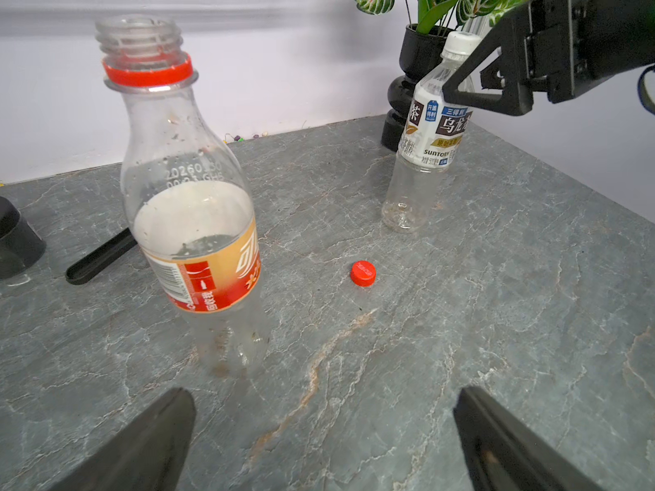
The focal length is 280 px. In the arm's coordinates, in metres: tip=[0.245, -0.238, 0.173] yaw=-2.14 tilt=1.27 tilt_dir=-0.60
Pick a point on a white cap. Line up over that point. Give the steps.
White cap: at (463, 42)
Spot straight below the gripper: (304, 483)
Offset right in the image ≈ 0.132 m
Offset up in the image ≈ 0.277 m
Image right, in the arm's axes = (cos(yaw), sin(yaw)) = (cos(-2.14), sin(-2.14)) = (-0.539, -0.842)
Image up, in the arm's axes = (-sin(yaw), cos(yaw)) = (0.842, -0.539)
Move = offset right · image right + offset up · image up = 0.132 · (-0.539, -0.842) + 0.277 · (0.842, -0.539) = (0.162, -0.260) m
Goal = tip + move = (0.245, -0.238) + (0.162, -0.260) = (0.407, -0.498) m
Distance to move = √(0.162² + (-0.260)²) = 0.306 m
Lined up already (within 0.02 m)? 0.306 ≥ 0.02, so no
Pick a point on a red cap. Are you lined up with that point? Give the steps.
Red cap: at (364, 272)
Spot straight below the gripper: (304, 483)
Offset right in the image ≈ 0.062 m
Offset up in the image ≈ 0.179 m
Image right, in the arm's axes = (cos(yaw), sin(yaw)) = (cos(-2.14), sin(-2.14)) = (-0.539, -0.842)
Image up, in the arm's axes = (-sin(yaw), cos(yaw)) = (0.842, -0.539)
Move = offset right · image right + offset up · image up = 0.062 · (-0.539, -0.842) + 0.179 · (0.842, -0.539) = (0.117, -0.149) m
Goal = tip + move = (0.245, -0.238) + (0.117, -0.149) = (0.362, -0.387) m
Distance to move = √(0.117² + (-0.149)²) = 0.189 m
Lined up (within 0.02 m)? 0.189 ≥ 0.02, so no
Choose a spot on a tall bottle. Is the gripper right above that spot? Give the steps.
Tall bottle: at (187, 203)
Spot straight below the gripper: (304, 483)
Offset right in the image ≈ -0.061 m
Offset up in the image ≈ 0.068 m
Image right, in the arm's axes = (cos(yaw), sin(yaw)) = (cos(-2.14), sin(-2.14)) = (-0.539, -0.842)
Image up, in the arm's axes = (-sin(yaw), cos(yaw)) = (0.842, -0.539)
Move = offset right · image right + offset up · image up = -0.061 · (-0.539, -0.842) + 0.068 · (0.842, -0.539) = (0.090, 0.015) m
Goal = tip + move = (0.245, -0.238) + (0.090, 0.015) = (0.335, -0.223) m
Distance to move = √(0.090² + 0.015²) = 0.091 m
Lined up (within 0.02 m)? 0.091 ≥ 0.02, so no
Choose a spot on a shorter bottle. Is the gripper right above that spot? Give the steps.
Shorter bottle: at (436, 126)
Spot straight below the gripper: (304, 483)
Offset right in the image ≈ 0.126 m
Offset up in the image ≈ 0.263 m
Image right, in the arm's axes = (cos(yaw), sin(yaw)) = (cos(-2.14), sin(-2.14)) = (-0.539, -0.842)
Image up, in the arm's axes = (-sin(yaw), cos(yaw)) = (0.842, -0.539)
Move = offset right · image right + offset up · image up = 0.126 · (-0.539, -0.842) + 0.263 · (0.842, -0.539) = (0.154, -0.248) m
Goal = tip + move = (0.245, -0.238) + (0.154, -0.248) = (0.399, -0.486) m
Distance to move = √(0.154² + (-0.248)²) = 0.292 m
Lined up (within 0.02 m)? 0.292 ≥ 0.02, so no
